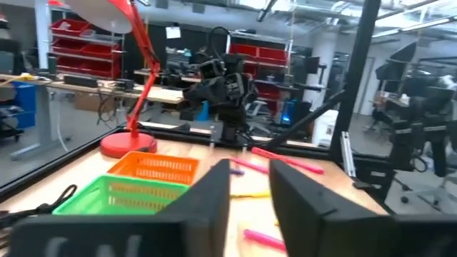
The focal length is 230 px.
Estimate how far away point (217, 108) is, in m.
0.729
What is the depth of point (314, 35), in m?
4.716
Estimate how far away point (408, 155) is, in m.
0.775
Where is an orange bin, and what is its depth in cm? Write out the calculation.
Position in the image: (141, 165)
Edges: (118, 162), (195, 172)
Apparent span = √((195 - 118)² + (172 - 162)²) = 78 px
Physical span ≈ 15.7 cm
Distance = focal length × physical span / apparent span = 230 × 15.7 / 78 = 46.3 cm
